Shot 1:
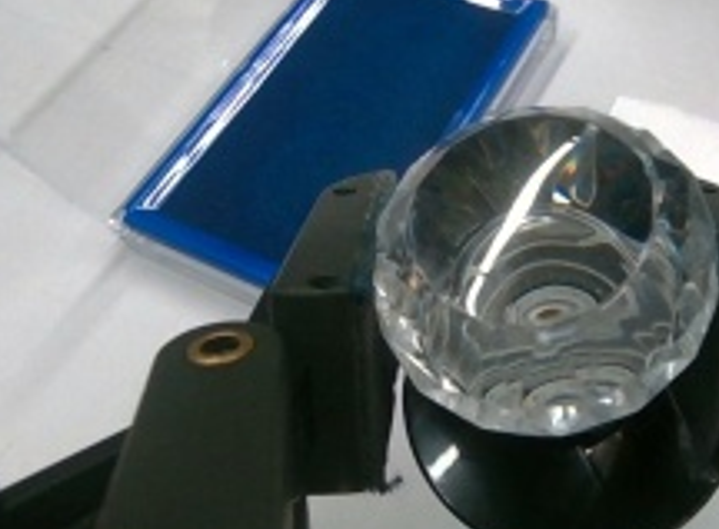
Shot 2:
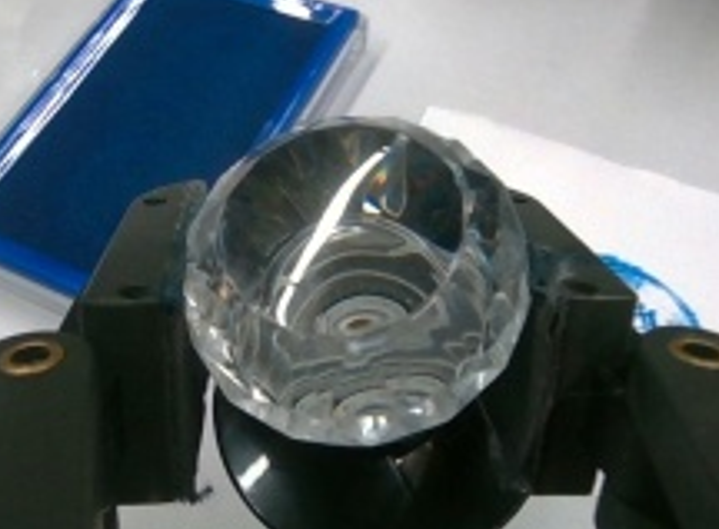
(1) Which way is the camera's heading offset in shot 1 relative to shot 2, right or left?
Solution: left
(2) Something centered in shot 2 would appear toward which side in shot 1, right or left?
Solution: right
